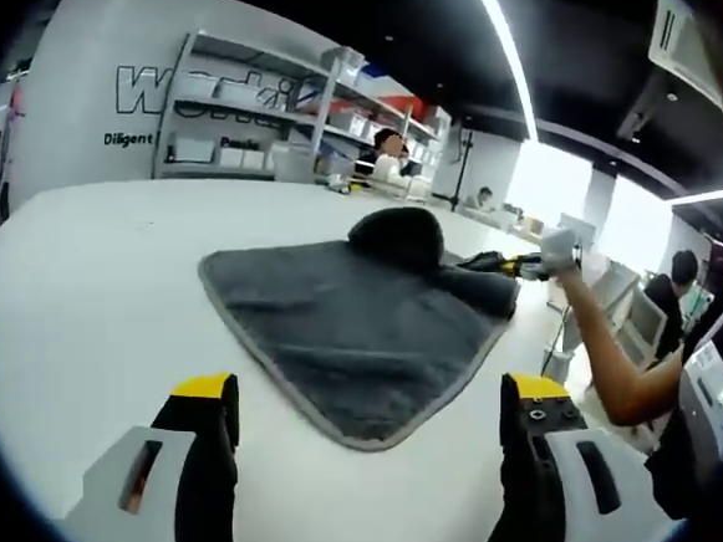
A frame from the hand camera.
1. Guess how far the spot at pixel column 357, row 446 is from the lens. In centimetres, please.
14.0
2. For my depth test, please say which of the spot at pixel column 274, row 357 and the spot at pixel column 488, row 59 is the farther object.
spot at pixel column 488, row 59
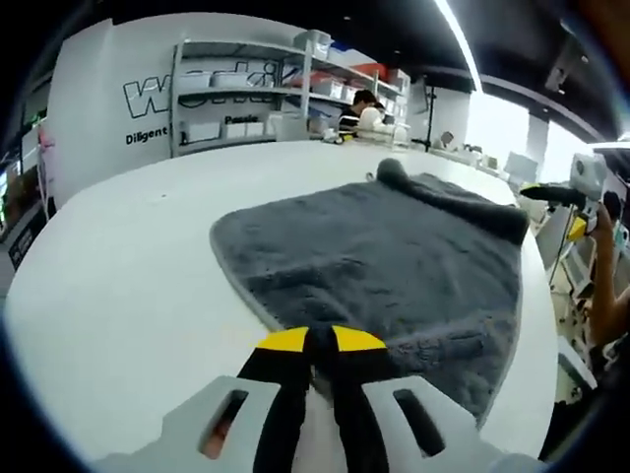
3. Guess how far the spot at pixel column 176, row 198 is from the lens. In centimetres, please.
30.6
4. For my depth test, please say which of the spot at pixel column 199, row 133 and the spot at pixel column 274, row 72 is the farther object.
spot at pixel column 274, row 72
